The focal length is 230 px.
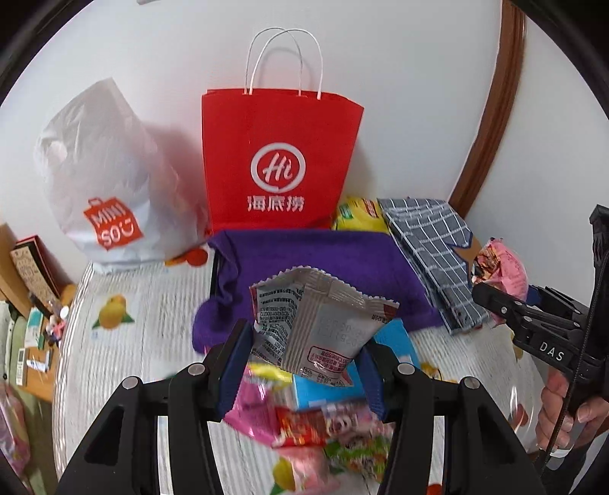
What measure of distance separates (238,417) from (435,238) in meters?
0.525

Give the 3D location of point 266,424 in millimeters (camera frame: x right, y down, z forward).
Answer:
(-35, 163, 197)

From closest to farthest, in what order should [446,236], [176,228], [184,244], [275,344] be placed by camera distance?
[275,344] → [176,228] → [184,244] → [446,236]

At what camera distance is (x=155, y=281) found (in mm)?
338

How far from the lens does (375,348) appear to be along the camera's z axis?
3.53 inches

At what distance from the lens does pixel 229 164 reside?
0.315m

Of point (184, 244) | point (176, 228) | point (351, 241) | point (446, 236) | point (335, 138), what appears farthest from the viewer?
point (446, 236)

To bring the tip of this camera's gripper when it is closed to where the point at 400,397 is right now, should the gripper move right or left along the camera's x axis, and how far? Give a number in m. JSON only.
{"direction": "right", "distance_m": 0.033}

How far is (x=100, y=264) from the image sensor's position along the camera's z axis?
31.3 centimetres

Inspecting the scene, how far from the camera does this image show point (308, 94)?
329 mm

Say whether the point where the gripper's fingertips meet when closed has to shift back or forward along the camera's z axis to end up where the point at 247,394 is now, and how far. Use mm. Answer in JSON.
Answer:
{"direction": "forward", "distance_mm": 65}

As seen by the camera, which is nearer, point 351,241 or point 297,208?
point 297,208

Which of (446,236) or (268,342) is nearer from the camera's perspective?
(268,342)

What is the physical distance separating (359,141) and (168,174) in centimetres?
37.9

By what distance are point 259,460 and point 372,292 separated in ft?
1.012

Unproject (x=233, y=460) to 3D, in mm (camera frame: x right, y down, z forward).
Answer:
(-74, 217, 184)

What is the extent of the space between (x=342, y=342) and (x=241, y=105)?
0.303m

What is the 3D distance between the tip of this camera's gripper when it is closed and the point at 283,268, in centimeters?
26.9

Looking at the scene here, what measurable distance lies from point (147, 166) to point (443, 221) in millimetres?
620

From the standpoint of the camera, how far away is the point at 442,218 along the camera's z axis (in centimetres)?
50.1

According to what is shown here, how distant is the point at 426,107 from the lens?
0.390 m

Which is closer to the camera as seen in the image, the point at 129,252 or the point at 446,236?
the point at 129,252

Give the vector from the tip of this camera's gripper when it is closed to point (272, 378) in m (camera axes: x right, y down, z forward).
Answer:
(-0.027, 0.079, 0.085)

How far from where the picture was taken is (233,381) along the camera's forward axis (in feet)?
0.255

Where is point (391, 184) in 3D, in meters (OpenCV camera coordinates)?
(0.232, -0.205, 0.542)

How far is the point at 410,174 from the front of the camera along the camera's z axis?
0.530 meters

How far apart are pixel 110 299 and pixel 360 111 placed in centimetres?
49.2
